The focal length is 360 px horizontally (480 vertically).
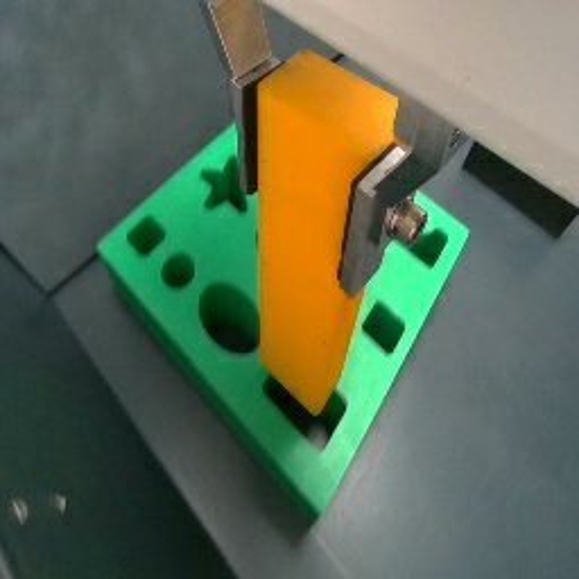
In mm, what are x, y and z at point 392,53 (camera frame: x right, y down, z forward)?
(23, -38, 75)

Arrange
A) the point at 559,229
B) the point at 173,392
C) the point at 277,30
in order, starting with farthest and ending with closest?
the point at 277,30
the point at 559,229
the point at 173,392

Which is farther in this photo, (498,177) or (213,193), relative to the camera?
(498,177)

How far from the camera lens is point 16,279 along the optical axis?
28.4 centimetres

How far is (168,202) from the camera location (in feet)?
1.012

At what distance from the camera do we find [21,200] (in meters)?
0.300

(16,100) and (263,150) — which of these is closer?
(263,150)

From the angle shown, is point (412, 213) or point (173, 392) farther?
point (173, 392)

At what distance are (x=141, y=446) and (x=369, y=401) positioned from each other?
0.170 m

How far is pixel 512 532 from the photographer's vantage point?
265 millimetres

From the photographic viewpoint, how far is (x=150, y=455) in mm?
265

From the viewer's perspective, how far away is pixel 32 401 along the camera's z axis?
19.1 centimetres

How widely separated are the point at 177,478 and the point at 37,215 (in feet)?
0.693

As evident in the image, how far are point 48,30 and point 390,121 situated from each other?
32.3 cm

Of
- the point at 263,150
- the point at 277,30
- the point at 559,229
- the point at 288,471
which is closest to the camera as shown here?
the point at 263,150

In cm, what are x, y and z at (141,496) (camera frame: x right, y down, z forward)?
(-8.7, 9.4, 21.6)

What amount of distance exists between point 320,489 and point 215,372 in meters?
0.091

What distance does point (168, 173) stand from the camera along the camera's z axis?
0.374 m

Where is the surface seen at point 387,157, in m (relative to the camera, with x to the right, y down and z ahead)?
(0.032, -0.031, 0.107)

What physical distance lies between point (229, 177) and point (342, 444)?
215mm

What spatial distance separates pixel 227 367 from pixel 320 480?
0.277 feet

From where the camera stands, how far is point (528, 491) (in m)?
0.278

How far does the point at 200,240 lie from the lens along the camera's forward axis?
0.966 feet
